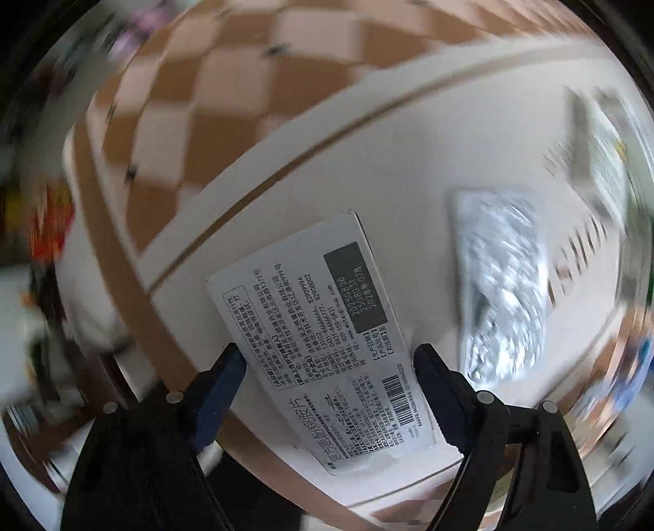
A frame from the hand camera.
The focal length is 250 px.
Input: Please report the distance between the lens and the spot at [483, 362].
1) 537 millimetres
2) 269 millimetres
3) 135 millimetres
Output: 3
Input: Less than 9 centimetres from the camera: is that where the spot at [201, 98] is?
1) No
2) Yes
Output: 1
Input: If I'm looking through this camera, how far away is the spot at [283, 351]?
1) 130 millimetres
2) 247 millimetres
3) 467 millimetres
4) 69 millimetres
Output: 1
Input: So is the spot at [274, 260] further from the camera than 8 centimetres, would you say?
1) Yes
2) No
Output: 1
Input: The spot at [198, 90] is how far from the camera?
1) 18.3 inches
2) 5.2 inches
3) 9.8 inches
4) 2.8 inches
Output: 2
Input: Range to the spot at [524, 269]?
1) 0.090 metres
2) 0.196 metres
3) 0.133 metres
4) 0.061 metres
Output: 3
